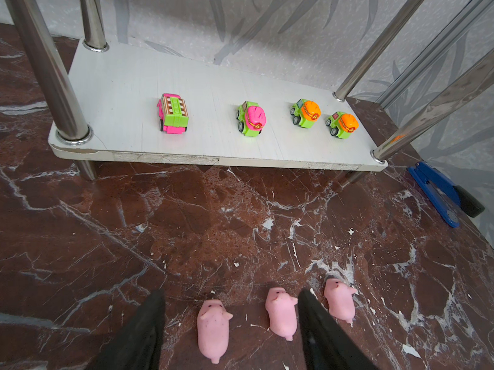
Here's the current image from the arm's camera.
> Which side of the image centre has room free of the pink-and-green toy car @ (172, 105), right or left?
Right
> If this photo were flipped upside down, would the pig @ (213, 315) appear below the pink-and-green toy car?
No
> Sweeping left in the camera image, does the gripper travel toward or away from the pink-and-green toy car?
Toward
